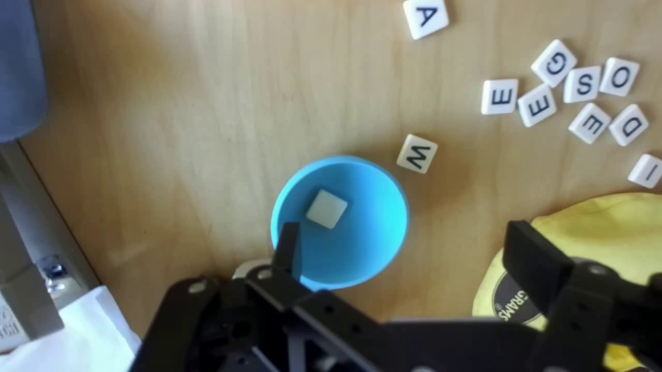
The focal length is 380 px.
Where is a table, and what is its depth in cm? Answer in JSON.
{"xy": [176, 124], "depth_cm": 19.8}
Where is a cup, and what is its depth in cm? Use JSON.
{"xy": [362, 227], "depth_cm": 21.7}
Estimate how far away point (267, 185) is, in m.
0.215
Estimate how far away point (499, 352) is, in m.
0.086
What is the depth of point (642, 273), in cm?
21.2
